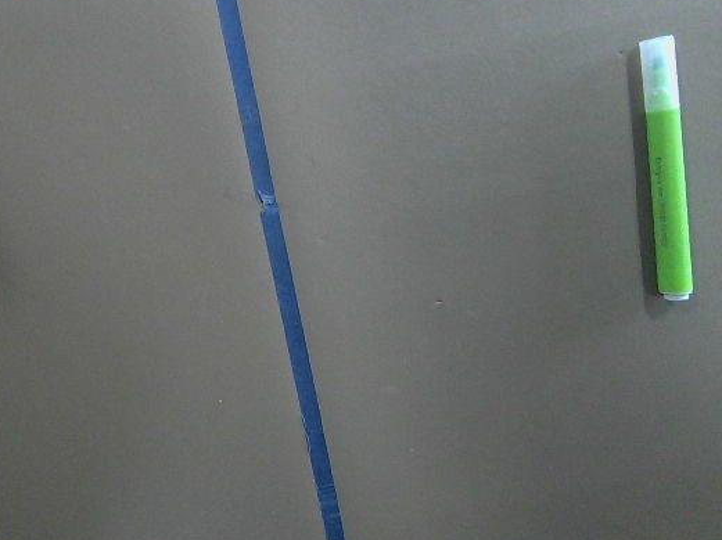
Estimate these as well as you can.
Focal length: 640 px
1. Determine the length of the green pen. Give it in millimeters. Leave out the unit.
133
2. Please work out how wide the green pen is. Give it in millimeters. Leave out the unit.
16
3. Depth reading at the green pen, in millimeters? Leave out the unit.
320
